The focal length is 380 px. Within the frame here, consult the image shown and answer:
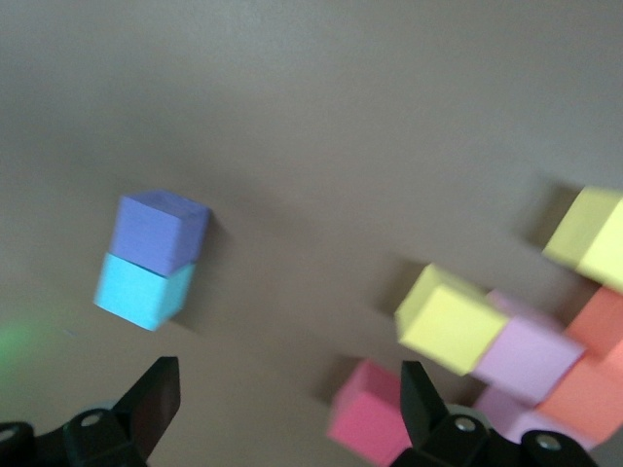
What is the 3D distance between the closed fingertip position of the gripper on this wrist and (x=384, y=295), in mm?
229

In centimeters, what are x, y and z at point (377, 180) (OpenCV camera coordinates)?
(5.9, -5.4, 35.6)

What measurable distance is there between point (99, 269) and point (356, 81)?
34.8cm

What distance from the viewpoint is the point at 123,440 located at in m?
0.092

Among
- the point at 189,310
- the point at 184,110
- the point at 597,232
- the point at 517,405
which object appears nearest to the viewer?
the point at 597,232

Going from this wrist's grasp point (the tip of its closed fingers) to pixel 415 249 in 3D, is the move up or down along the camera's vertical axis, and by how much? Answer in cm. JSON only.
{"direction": "up", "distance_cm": 5.1}

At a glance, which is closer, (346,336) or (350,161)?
(350,161)

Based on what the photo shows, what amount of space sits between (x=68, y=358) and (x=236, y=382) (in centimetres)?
22.0

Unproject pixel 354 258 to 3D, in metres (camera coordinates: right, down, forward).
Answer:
(0.040, 0.021, 0.376)

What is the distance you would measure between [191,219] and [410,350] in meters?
0.254

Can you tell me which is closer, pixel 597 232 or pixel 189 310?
pixel 597 232

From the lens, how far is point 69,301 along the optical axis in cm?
44.7

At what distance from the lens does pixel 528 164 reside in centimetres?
33.1

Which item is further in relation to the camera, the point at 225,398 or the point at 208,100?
the point at 225,398

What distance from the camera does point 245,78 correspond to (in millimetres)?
356

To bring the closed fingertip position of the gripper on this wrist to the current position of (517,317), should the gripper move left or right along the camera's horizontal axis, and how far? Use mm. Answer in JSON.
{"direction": "right", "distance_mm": 175}

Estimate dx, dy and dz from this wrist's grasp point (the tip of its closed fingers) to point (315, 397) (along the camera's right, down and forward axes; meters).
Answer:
(0.012, 0.116, 0.254)

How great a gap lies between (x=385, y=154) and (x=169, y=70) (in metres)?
0.225

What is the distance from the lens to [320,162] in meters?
0.361

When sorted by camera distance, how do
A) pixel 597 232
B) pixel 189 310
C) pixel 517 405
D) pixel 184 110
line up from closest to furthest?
pixel 597 232, pixel 517 405, pixel 184 110, pixel 189 310

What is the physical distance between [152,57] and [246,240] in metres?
0.202

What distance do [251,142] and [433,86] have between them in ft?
0.574

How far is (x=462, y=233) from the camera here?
1.157 feet

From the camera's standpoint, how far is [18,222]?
1.428ft

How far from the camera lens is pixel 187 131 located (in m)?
0.377

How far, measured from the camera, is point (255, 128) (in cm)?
36.4

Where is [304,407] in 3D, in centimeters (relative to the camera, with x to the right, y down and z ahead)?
(-1.2, 19.1, 42.4)
